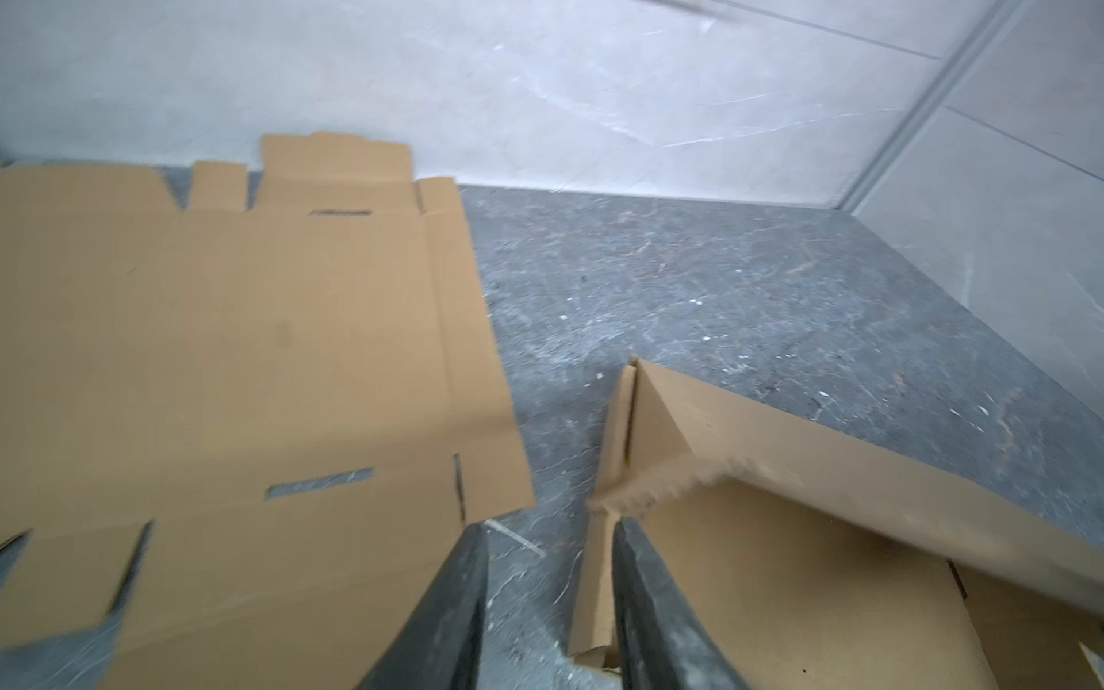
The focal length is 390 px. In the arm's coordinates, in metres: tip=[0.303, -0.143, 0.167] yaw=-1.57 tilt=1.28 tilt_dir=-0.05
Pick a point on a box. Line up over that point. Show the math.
Box: at (857, 571)
Where the gripper would land: (493, 663)
Gap right in the image: about 0.249 m
Gap up in the image: about 0.050 m
Image right, in the arm's axes = (cos(yaw), sin(yaw)) = (cos(-1.57), sin(-1.57)) = (0.001, -1.000)
Image up, in the arm's axes = (-sin(yaw), cos(yaw)) = (1.000, 0.001)
Move = gap right * image right + gap up * image up = 0.249 * (0.001, -1.000) + 0.050 * (1.000, 0.001) = (0.050, -0.249) m
Goal = tip + move = (0.303, -0.143) + (0.050, -0.249) = (0.353, -0.392) m
Length of the move = sqrt(0.050^2 + (-0.249)^2) = 0.254 m
Lined up before the move (within 0.02 m)? 0.254 >= 0.02, so no
